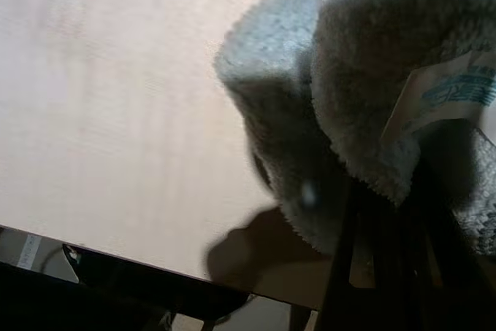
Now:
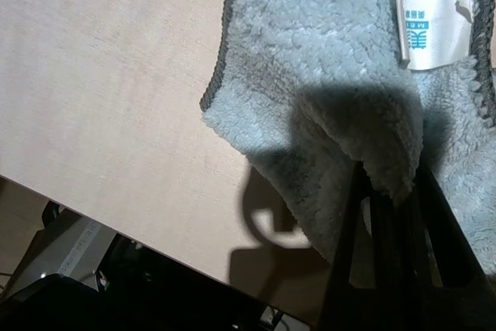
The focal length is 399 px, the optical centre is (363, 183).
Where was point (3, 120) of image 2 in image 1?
out of view
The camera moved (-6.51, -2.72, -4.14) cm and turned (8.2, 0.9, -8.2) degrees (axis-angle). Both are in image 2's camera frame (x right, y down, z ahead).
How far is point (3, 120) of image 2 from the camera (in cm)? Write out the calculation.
Match in image 1: out of view, so can't triangulate
Depth by eye ≈ 16.5 cm
